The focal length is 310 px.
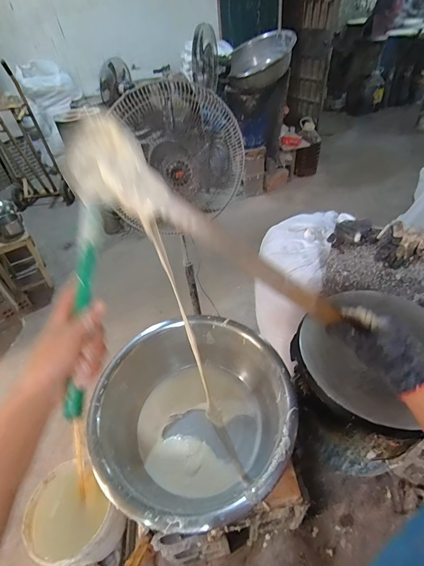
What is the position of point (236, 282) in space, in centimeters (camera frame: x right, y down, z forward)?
(16.5, -0.2, 211.7)

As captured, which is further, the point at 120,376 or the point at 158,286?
the point at 158,286

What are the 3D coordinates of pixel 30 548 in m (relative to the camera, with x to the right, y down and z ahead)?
(-0.488, 0.712, 0.841)

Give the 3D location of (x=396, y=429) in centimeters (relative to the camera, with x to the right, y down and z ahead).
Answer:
(37.5, 29.7, 63.6)

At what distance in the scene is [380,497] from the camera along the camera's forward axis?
1267 millimetres

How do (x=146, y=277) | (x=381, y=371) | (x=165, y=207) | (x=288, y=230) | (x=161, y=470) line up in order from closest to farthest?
(x=165, y=207)
(x=381, y=371)
(x=161, y=470)
(x=288, y=230)
(x=146, y=277)

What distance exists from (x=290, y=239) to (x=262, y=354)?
0.810 m

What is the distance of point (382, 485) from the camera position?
1293 millimetres

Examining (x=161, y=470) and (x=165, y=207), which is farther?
(x=161, y=470)

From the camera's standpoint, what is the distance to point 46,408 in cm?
31.1

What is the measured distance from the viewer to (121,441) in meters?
0.819

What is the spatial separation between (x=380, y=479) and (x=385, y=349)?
1261mm

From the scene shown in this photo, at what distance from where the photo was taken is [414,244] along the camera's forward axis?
3.467 ft

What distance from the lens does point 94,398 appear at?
79.9 cm

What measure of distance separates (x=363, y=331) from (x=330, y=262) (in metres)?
0.883

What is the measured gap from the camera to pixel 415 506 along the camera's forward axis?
1200mm

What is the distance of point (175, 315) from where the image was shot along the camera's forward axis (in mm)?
2161

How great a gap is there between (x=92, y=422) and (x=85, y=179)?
0.627 m

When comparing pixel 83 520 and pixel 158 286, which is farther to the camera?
pixel 158 286

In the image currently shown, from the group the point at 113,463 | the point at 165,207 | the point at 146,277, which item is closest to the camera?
the point at 165,207

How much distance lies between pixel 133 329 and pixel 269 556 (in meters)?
1.442

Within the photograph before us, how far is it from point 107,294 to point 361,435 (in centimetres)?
173.3

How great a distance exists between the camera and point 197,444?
2.835 ft
